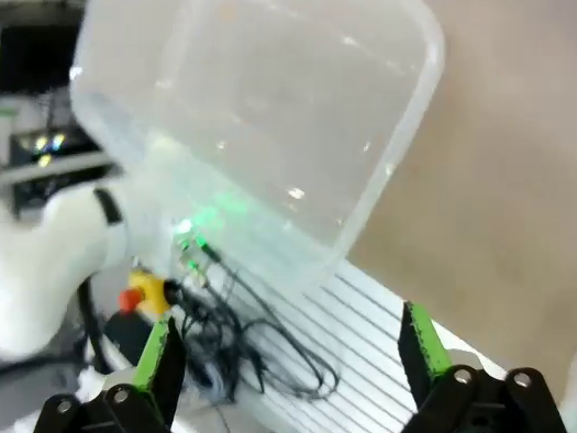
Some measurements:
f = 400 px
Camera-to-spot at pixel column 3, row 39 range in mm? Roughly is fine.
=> 1079 millimetres
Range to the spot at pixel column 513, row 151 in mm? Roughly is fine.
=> 253 millimetres
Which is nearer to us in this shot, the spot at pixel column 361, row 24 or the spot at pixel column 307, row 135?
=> the spot at pixel column 361, row 24
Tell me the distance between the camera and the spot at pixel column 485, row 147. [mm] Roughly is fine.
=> 265 millimetres
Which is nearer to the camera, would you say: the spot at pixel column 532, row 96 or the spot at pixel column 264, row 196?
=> the spot at pixel column 532, row 96
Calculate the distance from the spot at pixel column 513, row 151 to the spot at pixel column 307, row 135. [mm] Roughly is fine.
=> 173 millimetres
